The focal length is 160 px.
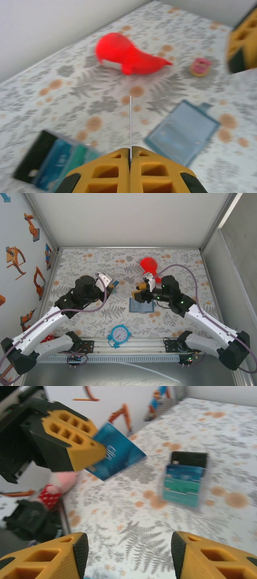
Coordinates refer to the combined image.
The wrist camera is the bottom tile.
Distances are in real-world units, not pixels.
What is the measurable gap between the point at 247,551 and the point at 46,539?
0.467 meters

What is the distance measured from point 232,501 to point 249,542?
0.091 metres

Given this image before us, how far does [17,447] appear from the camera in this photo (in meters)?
0.154

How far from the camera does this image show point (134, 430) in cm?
79.3

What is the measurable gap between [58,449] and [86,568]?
33.0 centimetres

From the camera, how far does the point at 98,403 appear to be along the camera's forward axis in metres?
0.648

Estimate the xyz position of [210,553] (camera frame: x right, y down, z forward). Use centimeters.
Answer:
(3.7, 3.2, 7.1)

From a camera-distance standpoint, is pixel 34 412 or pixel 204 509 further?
pixel 204 509

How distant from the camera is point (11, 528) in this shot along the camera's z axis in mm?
370

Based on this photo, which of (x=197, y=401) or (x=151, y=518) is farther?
(x=197, y=401)

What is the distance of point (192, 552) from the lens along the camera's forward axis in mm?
67

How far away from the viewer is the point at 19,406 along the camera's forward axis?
15.1 cm

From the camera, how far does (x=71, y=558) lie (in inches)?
2.78

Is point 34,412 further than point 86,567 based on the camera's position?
No

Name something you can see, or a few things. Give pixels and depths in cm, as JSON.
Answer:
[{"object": "credit card", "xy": [116, 454], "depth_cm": 17.3}]

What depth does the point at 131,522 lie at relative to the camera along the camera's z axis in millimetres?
411

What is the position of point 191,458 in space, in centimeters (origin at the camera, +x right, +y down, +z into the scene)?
(15.3, -5.9, 38.8)

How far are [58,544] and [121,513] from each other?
1.226 feet
